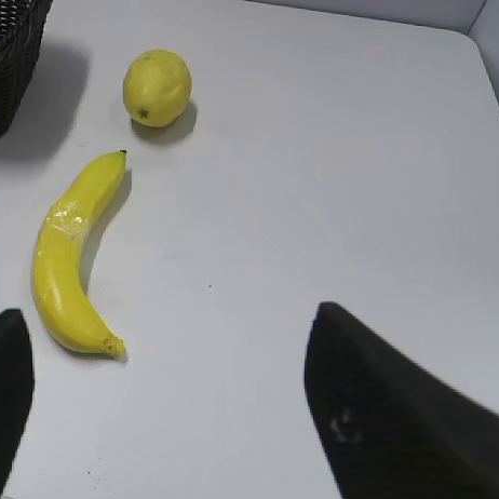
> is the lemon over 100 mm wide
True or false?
False.
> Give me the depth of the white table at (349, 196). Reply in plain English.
443 mm from the camera.
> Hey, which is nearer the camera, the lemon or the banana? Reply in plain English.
the banana
